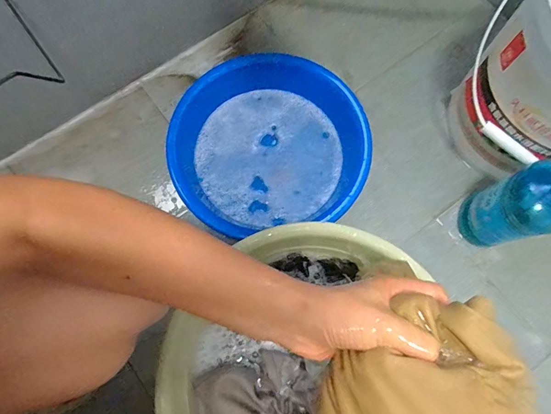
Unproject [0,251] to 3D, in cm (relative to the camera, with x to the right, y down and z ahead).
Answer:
(-17.0, 2.7, 22.3)

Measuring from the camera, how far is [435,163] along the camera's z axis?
69.8 cm

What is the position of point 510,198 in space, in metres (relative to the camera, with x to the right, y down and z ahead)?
(0.356, -0.014, 0.545)

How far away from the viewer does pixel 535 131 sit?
20.48 inches

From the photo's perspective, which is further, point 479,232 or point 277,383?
point 479,232

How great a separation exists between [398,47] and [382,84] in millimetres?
93

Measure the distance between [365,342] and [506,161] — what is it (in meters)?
0.527

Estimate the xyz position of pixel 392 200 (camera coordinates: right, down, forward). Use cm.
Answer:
(22.2, -1.2, 68.3)

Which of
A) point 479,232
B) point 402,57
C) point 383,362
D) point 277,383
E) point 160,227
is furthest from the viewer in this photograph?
point 402,57

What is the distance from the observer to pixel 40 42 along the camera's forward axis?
1.828ft

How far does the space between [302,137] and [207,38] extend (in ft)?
0.977

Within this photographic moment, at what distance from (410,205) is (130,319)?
537 millimetres

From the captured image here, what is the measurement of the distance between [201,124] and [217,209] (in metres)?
0.165

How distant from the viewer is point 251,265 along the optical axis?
0.267m

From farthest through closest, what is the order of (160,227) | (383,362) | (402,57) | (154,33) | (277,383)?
(402,57) → (154,33) → (277,383) → (160,227) → (383,362)

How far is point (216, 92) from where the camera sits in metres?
0.664

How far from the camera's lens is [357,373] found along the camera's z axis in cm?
24.7

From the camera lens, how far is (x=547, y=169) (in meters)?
0.503

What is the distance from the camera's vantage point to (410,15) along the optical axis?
2.505 ft

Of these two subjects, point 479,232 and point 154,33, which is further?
point 154,33

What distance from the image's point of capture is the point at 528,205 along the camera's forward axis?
0.521m

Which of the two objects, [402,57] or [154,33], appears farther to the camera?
[402,57]

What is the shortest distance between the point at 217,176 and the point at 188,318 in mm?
278
